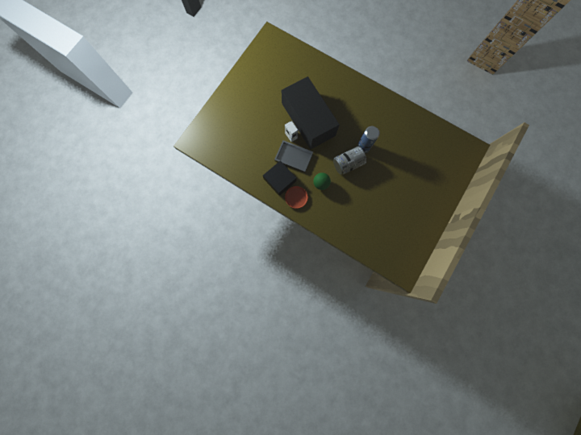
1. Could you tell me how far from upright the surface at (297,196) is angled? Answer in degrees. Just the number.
90
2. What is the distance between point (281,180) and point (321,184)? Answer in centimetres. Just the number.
15.4
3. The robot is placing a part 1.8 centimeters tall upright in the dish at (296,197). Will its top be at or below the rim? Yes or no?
No.
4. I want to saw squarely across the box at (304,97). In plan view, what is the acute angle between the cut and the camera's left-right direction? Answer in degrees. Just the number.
32
